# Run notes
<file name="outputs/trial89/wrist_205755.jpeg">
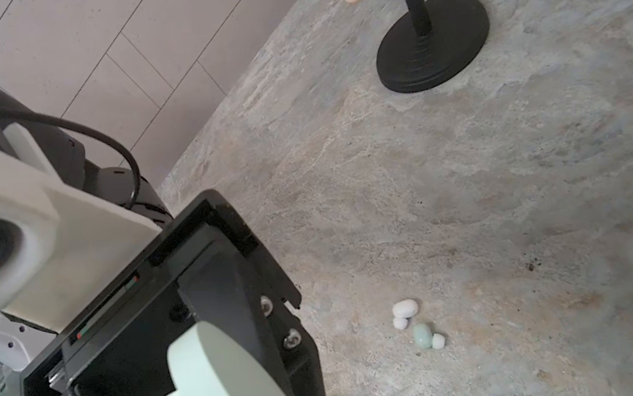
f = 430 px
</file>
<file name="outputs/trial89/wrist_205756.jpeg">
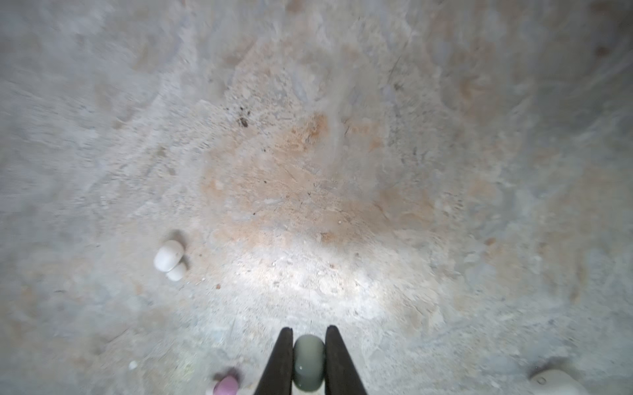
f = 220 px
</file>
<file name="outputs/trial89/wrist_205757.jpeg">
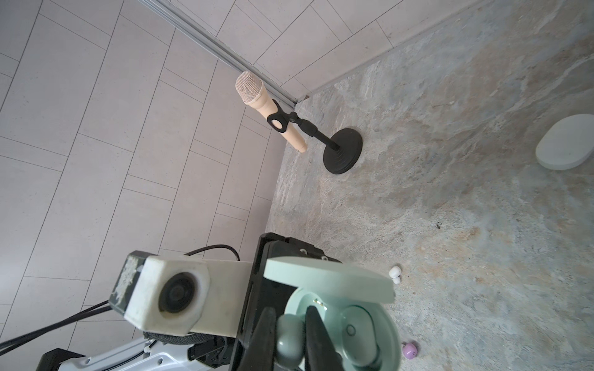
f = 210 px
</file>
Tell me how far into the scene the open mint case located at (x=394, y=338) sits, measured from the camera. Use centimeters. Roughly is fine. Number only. 9
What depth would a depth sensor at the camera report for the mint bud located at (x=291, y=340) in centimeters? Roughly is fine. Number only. 8
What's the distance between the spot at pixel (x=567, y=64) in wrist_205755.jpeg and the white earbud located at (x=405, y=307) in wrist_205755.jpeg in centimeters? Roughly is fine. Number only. 26
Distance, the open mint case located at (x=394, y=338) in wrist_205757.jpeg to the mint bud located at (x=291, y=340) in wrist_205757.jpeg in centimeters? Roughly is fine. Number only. 5
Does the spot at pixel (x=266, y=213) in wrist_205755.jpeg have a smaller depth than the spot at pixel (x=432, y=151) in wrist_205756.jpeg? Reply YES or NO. NO
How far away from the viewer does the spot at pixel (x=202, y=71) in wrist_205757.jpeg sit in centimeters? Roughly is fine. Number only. 68
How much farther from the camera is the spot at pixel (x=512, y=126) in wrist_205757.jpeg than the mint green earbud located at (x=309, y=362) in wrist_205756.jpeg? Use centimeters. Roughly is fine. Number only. 22
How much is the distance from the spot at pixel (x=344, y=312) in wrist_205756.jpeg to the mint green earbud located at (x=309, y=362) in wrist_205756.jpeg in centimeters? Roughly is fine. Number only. 7
